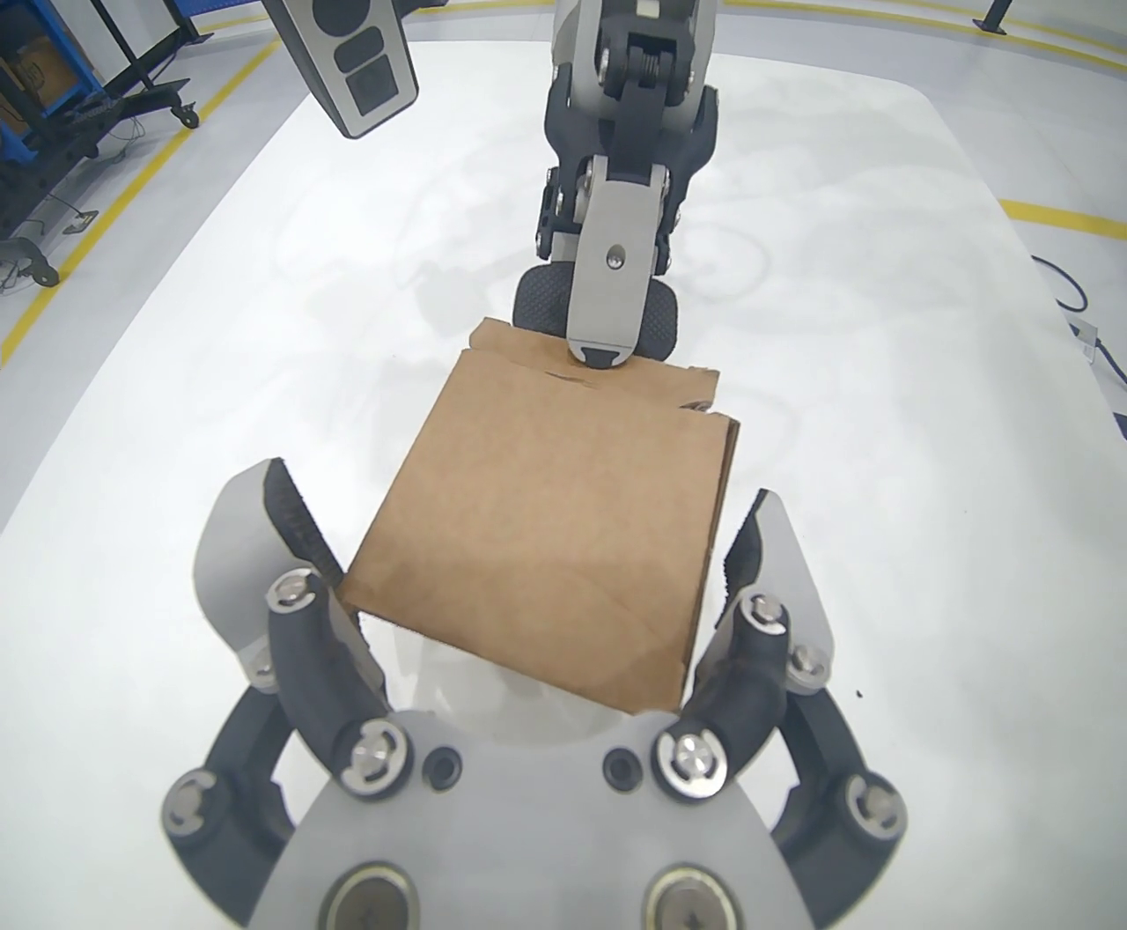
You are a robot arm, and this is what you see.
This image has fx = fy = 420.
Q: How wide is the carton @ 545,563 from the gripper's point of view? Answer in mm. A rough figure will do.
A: Best guess: 86 mm.
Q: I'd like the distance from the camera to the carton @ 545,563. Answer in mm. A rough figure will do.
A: Maybe 105 mm.
